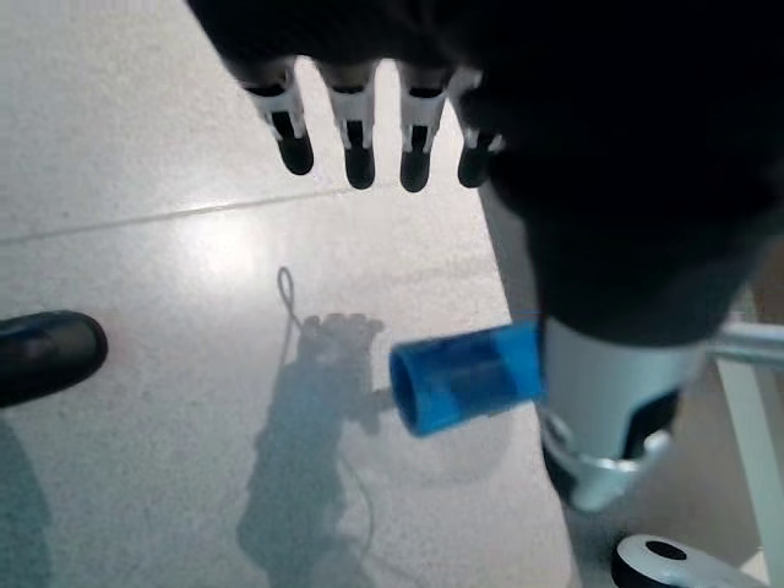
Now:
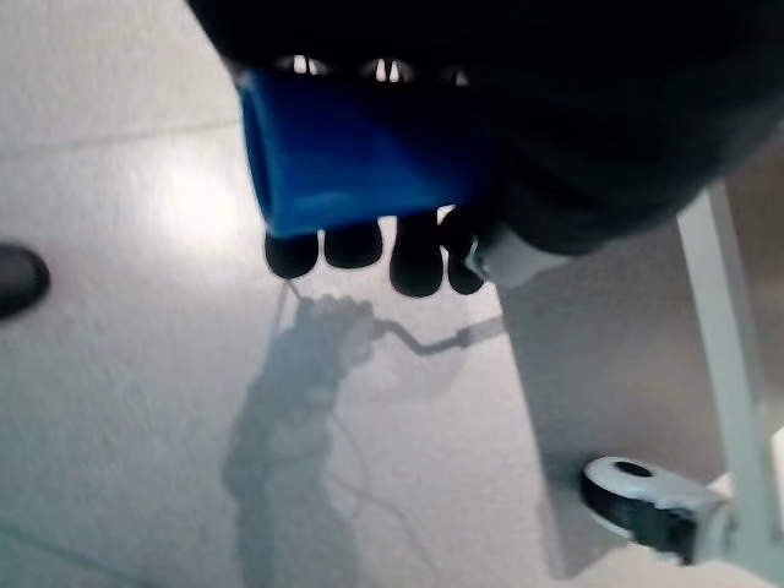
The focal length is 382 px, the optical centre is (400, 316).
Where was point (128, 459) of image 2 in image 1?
[164, 530]
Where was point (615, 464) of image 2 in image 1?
[648, 544]
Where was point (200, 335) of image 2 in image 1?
[241, 403]
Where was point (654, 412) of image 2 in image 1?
[687, 486]
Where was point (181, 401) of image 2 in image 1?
[220, 469]
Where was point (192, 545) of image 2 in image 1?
out of view
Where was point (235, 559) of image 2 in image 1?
out of view
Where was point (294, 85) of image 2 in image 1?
moved
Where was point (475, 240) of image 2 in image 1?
moved
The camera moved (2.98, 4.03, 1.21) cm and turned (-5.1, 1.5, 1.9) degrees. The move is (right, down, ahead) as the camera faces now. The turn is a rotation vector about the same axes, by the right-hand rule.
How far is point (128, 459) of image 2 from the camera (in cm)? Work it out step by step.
In image 1: (164, 530)
Lens distortion: small
With the camera's turn undone = (164, 530) rotated by (5.1, -1.5, -1.9) degrees = (168, 498)
Disparity in x = 168 - 128 = 40 px
Pixels from centre = 168 - 400 = -232 px
Depth = (focal length * move right - pixels from centre * move ahead) / disparity = (382 * 2.98 - (-232) * 1.21) / 40 = (1138.36 - (-280.72)) / 40 = 1419.08 / 40 = 35.5 cm
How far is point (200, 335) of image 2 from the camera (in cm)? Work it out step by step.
In image 1: (241, 403)
Lens distortion: small
With the camera's turn undone = (241, 403) rotated by (5.1, -1.5, -1.9) degrees = (234, 374)
Disparity in y = 374 - 335 = 39 px
Pixels from centre = 374 - 316 = 58 px
Depth = (focal length * move down - pixels from centre * move ahead) / disparity = (382 * 4.03 - 58 * 1.21) / 39 = (1539.46 - 70.18) / 39 = 1469.28 / 39 = 37.7 cm
